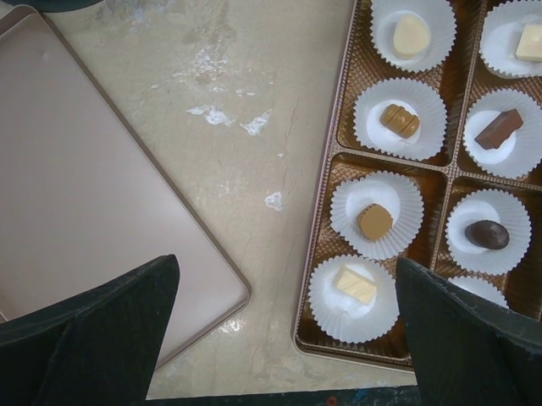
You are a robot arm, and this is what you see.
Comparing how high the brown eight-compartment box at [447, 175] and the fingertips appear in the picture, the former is higher.
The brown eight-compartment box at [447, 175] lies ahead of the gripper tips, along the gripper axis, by 12.4 cm.
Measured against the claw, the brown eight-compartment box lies right.
